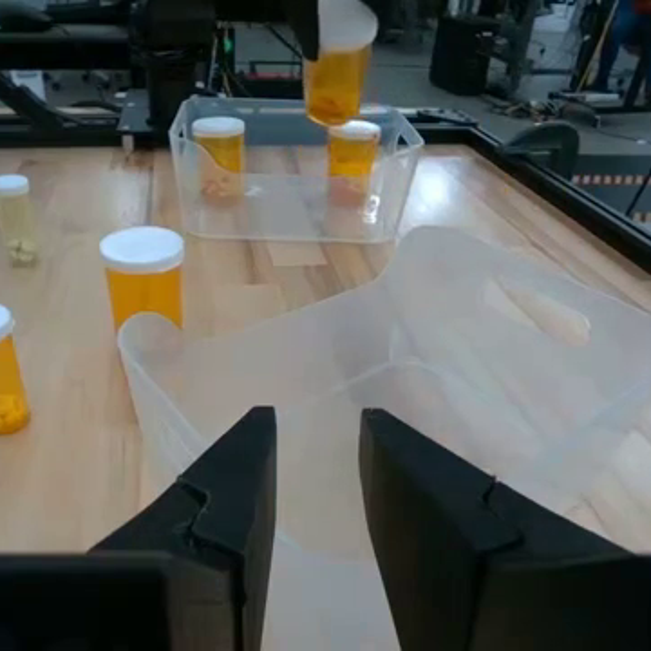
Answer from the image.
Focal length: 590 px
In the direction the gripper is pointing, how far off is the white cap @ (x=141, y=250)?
215 millimetres
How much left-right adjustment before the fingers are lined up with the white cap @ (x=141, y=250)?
Left: 78 millimetres
